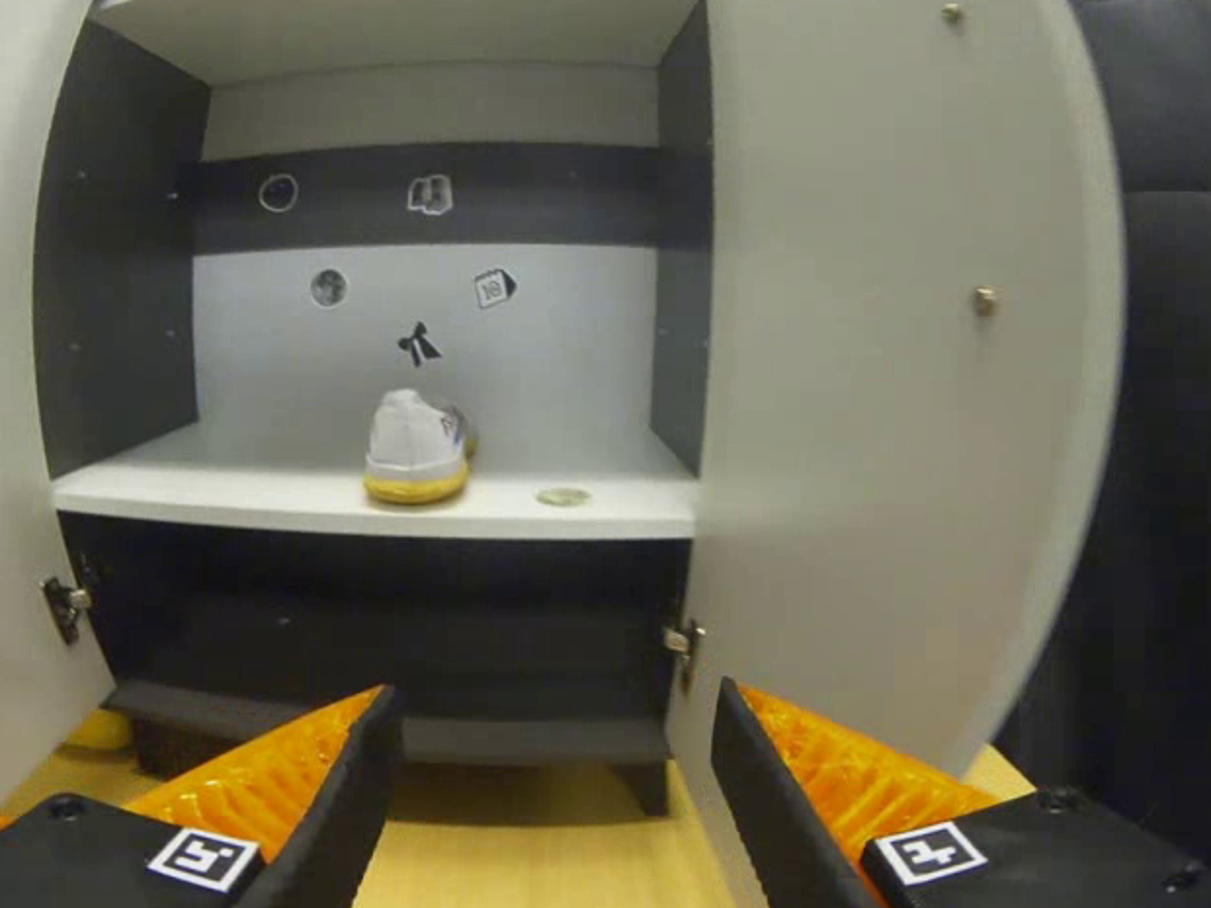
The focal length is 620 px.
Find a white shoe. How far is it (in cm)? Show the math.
Position in the image: (417, 432)
Edges: (370, 440), (467, 457)
Size in pixels = √((467 − 370)² + (457 − 440)²) = 98 px
Real size ≈ 5.8 cm
Depth = focal length × real size ÷ size in pixels = 620 × 5.8 ÷ 98 = 36.7 cm
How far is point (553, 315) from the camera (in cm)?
60.6
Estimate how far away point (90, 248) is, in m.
0.384
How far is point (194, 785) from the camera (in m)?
0.085
